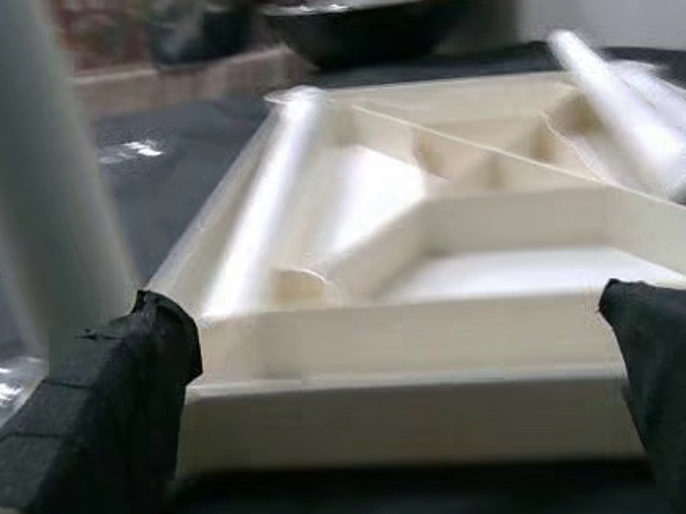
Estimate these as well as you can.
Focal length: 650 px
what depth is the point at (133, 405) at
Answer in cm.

Measured from the camera, the point at (133, 405) is 7.9 centimetres away.

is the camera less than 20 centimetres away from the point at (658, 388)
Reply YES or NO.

YES

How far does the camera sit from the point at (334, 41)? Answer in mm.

In this image, the depth of the point at (334, 41) is roughly 857 millimetres.

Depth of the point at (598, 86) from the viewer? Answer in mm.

The camera is separated from the point at (598, 86) by 405 millimetres.

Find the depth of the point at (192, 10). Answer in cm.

Looking through the camera, the point at (192, 10) is about 99.6 centimetres away.

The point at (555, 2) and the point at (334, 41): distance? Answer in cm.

The point at (334, 41) lies at a distance from the point at (555, 2) of about 29.2 centimetres.

